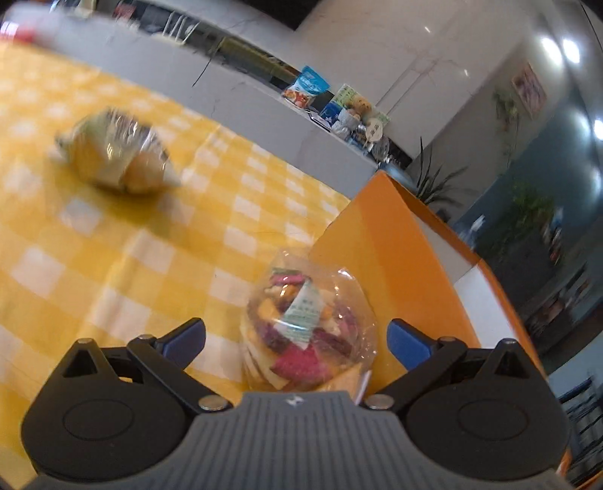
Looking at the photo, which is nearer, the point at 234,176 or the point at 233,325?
the point at 233,325

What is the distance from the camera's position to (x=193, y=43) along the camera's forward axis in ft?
3.930

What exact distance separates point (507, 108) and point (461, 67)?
0.521 metres

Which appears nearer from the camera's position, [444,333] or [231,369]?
[444,333]

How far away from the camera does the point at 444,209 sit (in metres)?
2.037

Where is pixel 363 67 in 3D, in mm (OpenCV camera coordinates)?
(385, -1084, 1366)

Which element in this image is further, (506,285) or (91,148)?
(506,285)

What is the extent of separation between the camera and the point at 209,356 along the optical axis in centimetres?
14.4

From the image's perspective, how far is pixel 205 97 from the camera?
123.9cm

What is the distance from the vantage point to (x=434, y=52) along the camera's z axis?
1.264 m

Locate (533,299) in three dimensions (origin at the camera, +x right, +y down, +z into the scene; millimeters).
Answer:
(3223, 630, 2830)

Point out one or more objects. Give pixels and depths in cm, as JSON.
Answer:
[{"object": "orange box", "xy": [407, 259], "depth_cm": 15.7}]

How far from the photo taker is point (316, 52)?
1.311 m

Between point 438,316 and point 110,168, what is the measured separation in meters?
0.188

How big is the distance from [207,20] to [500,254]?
9.293 ft

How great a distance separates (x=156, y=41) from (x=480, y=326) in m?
1.653

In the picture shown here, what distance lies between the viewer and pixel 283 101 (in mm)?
1340

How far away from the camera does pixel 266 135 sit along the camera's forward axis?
1.400m
